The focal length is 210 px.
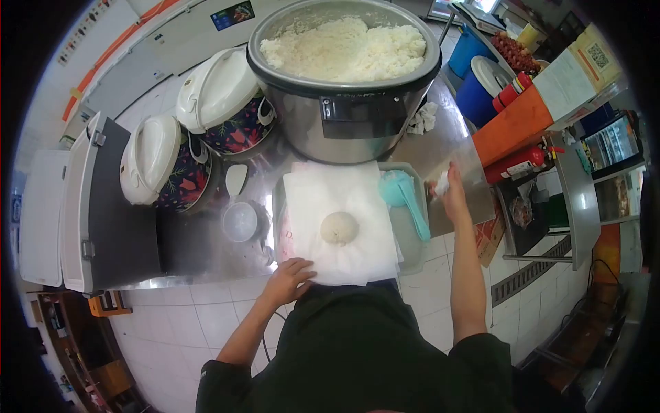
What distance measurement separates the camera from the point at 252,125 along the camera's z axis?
47.1cm

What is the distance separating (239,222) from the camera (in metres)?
0.524

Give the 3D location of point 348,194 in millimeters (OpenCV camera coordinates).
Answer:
(38, -58, 544)

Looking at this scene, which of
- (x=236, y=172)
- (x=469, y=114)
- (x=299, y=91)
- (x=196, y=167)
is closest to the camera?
(x=299, y=91)

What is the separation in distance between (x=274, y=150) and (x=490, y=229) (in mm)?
1638

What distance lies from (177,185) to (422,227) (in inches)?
24.60

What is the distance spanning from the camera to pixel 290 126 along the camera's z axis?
18.12 inches

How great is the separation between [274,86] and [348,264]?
1.367 feet

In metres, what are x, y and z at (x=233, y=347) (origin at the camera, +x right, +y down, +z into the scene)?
(-0.217, 0.279, 0.353)

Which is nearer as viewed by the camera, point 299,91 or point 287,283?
point 299,91

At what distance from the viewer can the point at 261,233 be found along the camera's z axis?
0.542 m

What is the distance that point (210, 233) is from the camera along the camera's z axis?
552 millimetres

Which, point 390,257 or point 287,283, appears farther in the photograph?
point 390,257

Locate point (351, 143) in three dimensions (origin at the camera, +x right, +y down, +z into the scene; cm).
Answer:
(4.3, -18.4, 50.6)

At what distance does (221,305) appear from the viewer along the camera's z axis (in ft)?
4.260

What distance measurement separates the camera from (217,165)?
597 millimetres

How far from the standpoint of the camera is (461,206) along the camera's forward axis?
0.396 metres

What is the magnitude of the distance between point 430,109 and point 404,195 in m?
0.311

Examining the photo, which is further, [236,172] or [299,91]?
[236,172]

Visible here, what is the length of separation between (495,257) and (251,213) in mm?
1766

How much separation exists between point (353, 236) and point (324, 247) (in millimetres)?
79

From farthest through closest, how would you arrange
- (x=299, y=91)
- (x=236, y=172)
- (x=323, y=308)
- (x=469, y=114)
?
(x=469, y=114) → (x=236, y=172) → (x=323, y=308) → (x=299, y=91)

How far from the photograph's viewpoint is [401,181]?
0.495 meters
